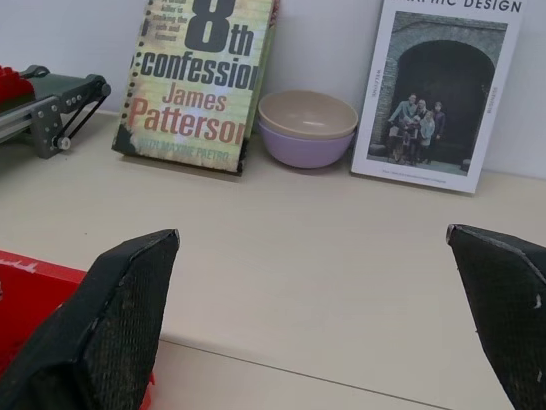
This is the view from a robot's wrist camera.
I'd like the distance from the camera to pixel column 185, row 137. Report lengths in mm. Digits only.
502
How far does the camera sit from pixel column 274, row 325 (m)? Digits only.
0.316
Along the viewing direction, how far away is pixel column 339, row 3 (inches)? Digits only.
21.2
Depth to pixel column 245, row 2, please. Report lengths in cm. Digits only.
51.1
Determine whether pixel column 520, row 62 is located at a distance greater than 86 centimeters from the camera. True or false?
False.
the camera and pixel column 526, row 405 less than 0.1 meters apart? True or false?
True.
